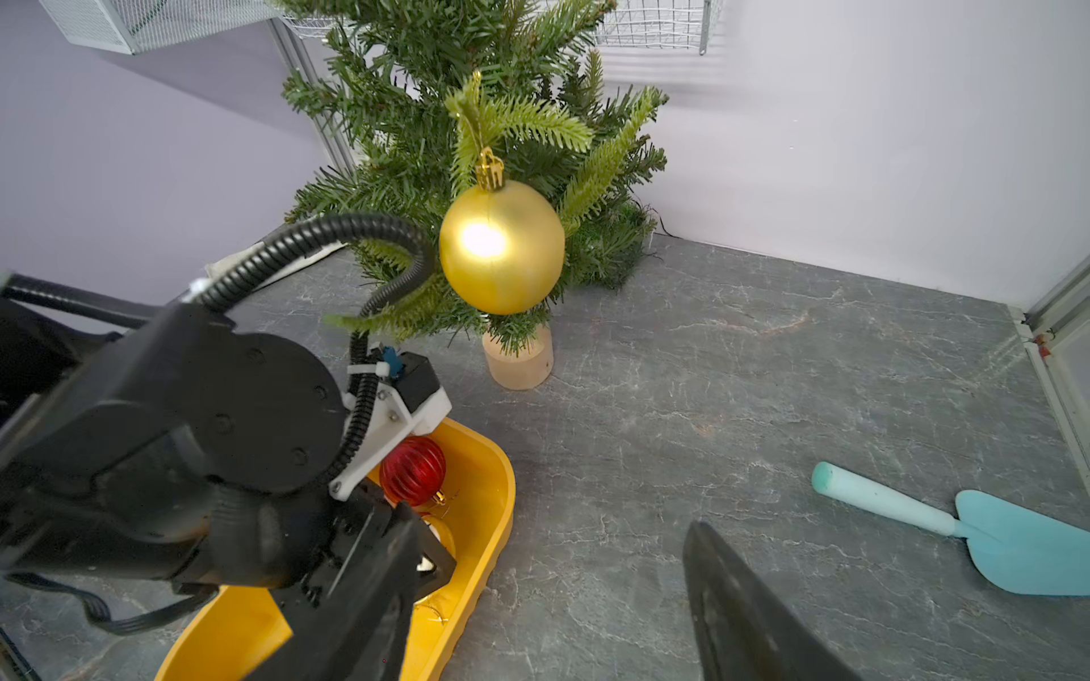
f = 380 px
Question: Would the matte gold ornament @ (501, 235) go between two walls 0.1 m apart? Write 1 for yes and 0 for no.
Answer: 1

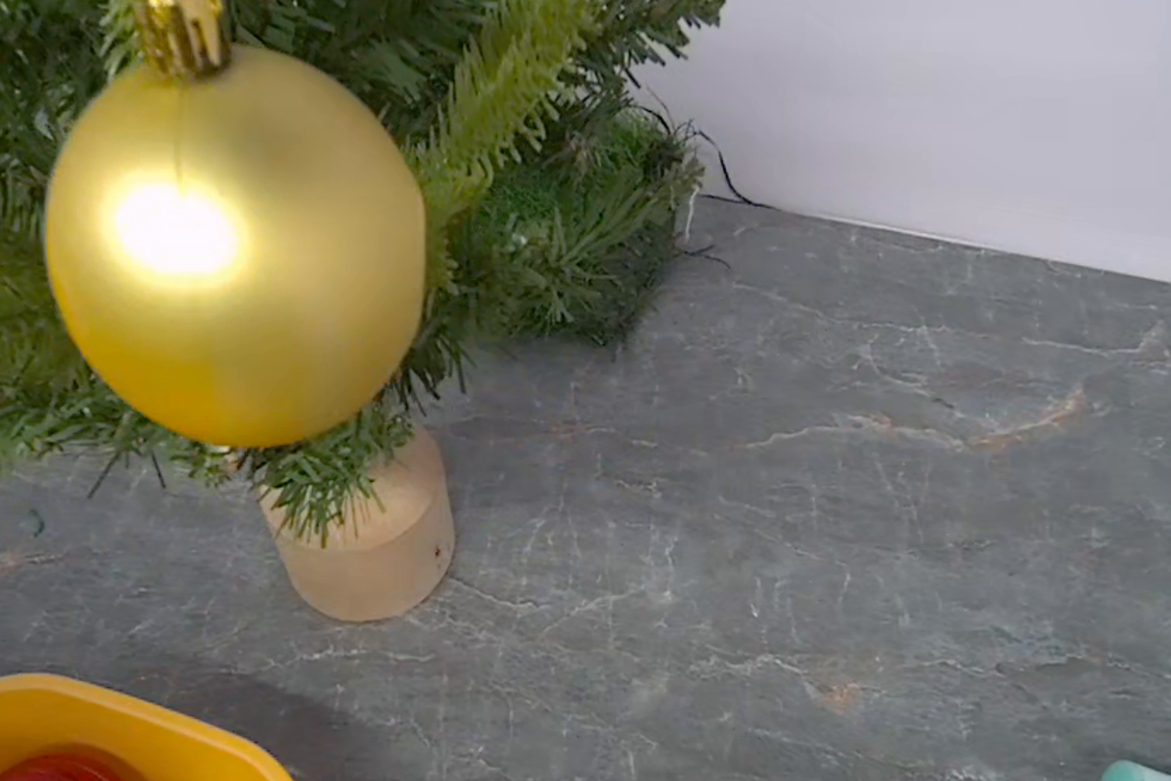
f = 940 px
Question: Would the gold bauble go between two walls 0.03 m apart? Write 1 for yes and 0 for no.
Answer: 0

